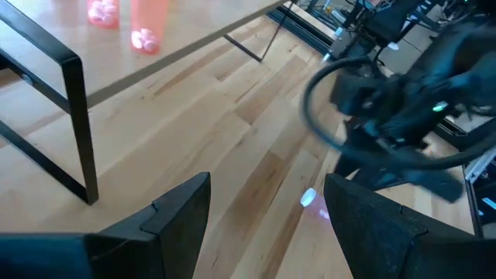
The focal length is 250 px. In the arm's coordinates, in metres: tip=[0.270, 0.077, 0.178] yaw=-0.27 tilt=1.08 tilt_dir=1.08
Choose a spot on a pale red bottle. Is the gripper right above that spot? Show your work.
Pale red bottle: pixel (105, 18)
Where the gripper would land: (188, 275)
Offset right in the picture ≈ -0.115 m
Offset up in the picture ≈ 0.137 m
Picture right, in the arm's axes = (cos(yaw), sin(yaw)) = (cos(-0.27), sin(-0.27)) = (0.964, -0.267)
Picture up, in the arm's axes = (-sin(yaw), cos(yaw)) = (0.267, 0.964)
Move = offset right × picture right + offset up × picture up = -0.115 × (0.964, -0.267) + 0.137 × (0.267, 0.964) = (-0.074, 0.163) m
New position = tip + move = (0.270, 0.077) + (-0.074, 0.163) = (0.196, 0.240) m
Length of the move = √((-0.074)² + 0.163²) = 0.179 m
Lined up (within 0.02 m)? 0.179 ≥ 0.02, so no
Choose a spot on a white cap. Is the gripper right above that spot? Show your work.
White cap: pixel (308, 196)
Where the gripper would land: (188, 275)
Offset right in the picture ≈ 0.150 m
Offset up in the picture ≈ 0.109 m
Picture right, in the arm's axes = (cos(yaw), sin(yaw)) = (cos(-0.27), sin(-0.27)) = (0.964, -0.267)
Picture up, in the arm's axes = (-sin(yaw), cos(yaw)) = (0.267, 0.964)
Move = offset right × picture right + offset up × picture up = 0.150 × (0.964, -0.267) + 0.109 × (0.267, 0.964) = (0.174, 0.065) m
New position = tip + move = (0.270, 0.077) + (0.174, 0.065) = (0.444, 0.142) m
Length of the move = √(0.174² + 0.065²) = 0.186 m
Lined up (within 0.02 m)? 0.186 ≥ 0.02, so no
